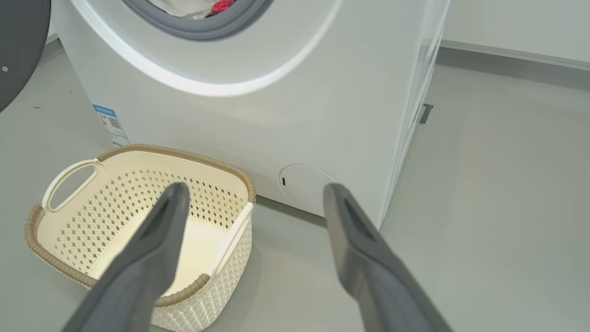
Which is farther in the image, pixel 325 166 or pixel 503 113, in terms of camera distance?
pixel 503 113

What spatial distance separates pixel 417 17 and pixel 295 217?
0.38 metres

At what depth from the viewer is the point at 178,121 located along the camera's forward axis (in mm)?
550

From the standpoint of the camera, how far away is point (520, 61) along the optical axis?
907 mm

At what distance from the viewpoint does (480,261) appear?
1.699 feet

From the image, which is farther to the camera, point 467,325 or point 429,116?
point 429,116

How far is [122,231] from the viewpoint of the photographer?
483 mm

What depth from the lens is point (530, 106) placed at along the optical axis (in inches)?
32.42

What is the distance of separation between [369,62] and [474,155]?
1.439ft

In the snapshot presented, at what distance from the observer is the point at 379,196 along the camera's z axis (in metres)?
0.47

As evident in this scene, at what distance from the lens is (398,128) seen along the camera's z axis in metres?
0.40

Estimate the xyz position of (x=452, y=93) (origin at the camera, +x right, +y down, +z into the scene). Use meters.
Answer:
(0.372, -0.171, 0.901)

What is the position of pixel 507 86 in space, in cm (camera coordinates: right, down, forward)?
(48.5, -18.1, 87.8)

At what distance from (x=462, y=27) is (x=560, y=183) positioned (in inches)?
15.83

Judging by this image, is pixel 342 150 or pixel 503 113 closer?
pixel 342 150

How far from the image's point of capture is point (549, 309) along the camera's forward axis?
0.45m

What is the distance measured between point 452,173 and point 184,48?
1.684 feet

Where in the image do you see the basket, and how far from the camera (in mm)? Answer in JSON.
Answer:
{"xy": [110, 231], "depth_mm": 466}
